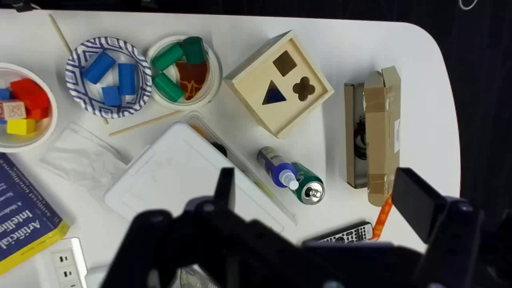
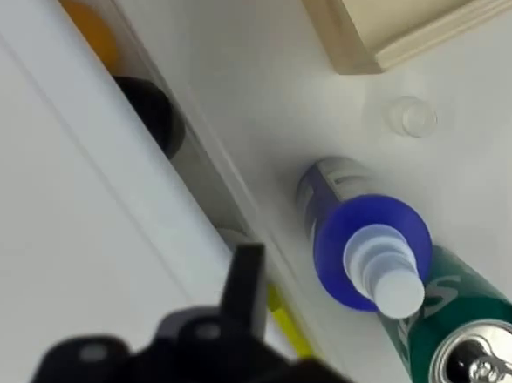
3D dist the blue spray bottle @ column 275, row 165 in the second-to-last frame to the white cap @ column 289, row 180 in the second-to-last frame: 51 millimetres
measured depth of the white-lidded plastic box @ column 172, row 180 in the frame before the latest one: 538 millimetres
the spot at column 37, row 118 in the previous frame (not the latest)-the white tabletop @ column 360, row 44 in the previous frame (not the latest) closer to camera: The spot at column 37, row 118 in the previous frame (not the latest)
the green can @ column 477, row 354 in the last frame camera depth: 296 millimetres
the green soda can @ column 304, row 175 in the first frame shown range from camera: 635 millimetres
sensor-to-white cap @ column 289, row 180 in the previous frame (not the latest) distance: 532 millimetres
